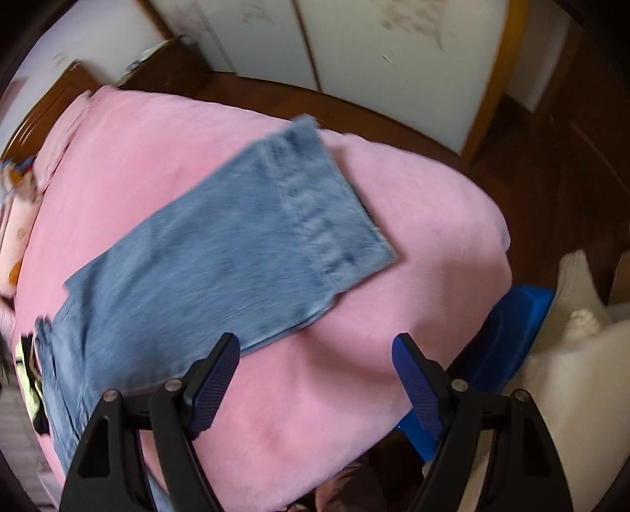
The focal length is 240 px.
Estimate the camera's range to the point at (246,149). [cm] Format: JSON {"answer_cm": 17.6}
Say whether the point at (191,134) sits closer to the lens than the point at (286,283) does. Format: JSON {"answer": false}
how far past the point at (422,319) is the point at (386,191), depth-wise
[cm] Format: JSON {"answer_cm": 2.8}
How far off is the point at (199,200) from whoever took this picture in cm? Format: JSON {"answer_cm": 19.8}
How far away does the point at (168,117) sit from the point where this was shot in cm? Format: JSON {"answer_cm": 30.8}
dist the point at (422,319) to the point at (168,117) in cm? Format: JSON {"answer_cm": 48.2}
